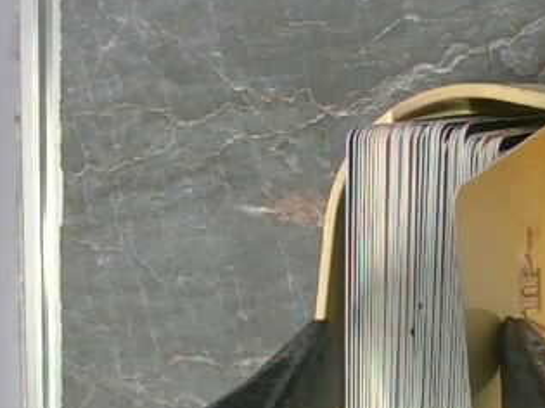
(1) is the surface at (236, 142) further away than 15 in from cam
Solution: nope
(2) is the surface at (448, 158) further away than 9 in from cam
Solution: nope
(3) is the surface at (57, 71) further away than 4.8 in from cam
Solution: yep
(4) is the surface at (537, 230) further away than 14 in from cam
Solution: nope
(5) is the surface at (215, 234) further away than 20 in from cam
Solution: nope
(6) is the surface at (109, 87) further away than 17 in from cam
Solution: nope
